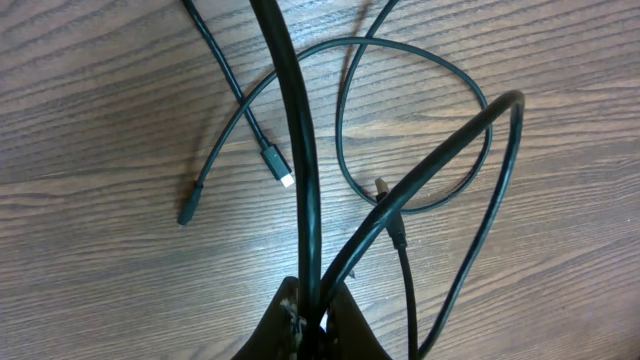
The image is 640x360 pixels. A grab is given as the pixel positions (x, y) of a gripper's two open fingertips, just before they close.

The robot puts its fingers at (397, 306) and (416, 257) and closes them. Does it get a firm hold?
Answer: No

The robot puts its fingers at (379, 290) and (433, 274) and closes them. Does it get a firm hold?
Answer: Yes

